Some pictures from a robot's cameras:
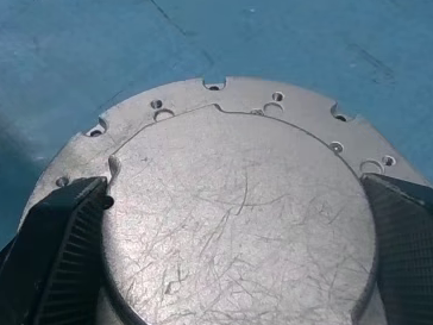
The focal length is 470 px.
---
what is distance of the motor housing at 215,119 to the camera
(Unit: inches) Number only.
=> 4.4
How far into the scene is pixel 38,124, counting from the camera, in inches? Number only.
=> 6.6
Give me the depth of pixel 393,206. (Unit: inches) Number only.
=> 3.7
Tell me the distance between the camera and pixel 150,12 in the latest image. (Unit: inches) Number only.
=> 8.2
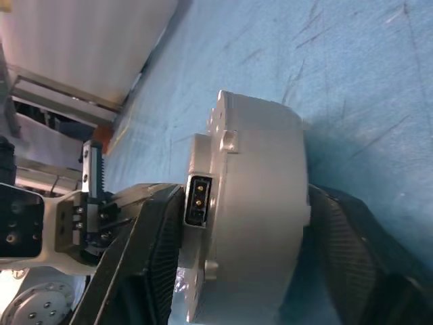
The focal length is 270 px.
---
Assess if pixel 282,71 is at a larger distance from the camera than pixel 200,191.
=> yes
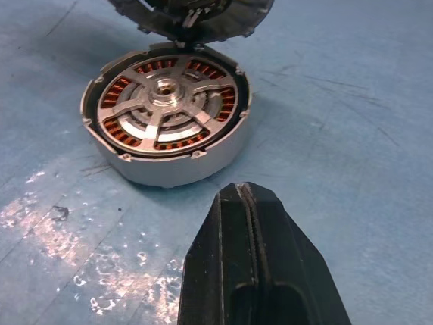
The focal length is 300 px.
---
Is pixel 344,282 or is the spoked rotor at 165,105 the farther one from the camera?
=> spoked rotor at 165,105
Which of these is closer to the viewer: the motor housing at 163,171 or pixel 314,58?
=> motor housing at 163,171
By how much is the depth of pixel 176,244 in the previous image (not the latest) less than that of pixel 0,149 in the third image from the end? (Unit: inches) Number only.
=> 2.8
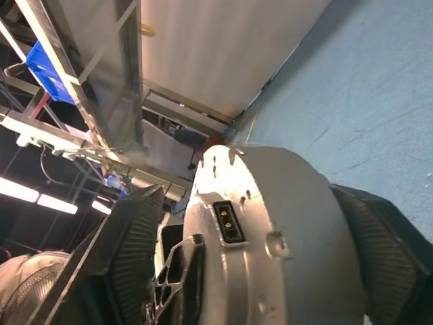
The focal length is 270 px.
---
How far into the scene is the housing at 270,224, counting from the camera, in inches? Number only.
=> 2.6
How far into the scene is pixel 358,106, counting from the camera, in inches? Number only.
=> 12.3
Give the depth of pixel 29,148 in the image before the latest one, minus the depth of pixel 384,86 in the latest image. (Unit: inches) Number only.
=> -3.6
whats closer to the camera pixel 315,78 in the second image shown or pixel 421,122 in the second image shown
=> pixel 421,122 in the second image shown
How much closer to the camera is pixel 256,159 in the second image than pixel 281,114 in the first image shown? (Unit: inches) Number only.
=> 1.3
